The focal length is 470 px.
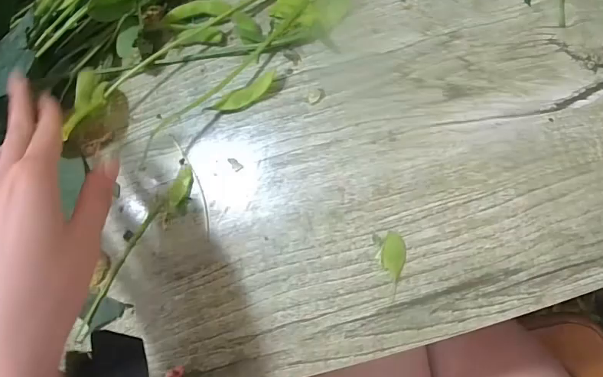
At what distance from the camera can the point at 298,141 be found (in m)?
0.302

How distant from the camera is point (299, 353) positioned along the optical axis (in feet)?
0.897

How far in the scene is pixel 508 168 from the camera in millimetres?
267

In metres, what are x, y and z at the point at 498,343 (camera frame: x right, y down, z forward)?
(0.192, 0.153, 0.417)

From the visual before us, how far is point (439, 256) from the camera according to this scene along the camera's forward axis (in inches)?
10.47

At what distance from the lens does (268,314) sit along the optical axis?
28.3 centimetres

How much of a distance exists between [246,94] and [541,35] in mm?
204

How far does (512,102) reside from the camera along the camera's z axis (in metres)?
0.274

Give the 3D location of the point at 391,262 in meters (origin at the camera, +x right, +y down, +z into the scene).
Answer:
(0.053, 0.043, 0.270)

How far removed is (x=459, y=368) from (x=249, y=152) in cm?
28.6

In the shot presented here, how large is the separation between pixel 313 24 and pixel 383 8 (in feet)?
0.161

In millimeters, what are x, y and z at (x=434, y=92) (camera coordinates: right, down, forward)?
(82, -63, 288)

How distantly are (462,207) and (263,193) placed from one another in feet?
0.406

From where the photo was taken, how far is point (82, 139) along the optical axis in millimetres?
346

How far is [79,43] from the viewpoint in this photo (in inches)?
13.06

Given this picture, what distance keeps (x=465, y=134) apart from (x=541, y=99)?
0.058m

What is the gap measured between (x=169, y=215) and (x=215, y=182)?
1.53 inches

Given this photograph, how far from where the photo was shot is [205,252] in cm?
30.0
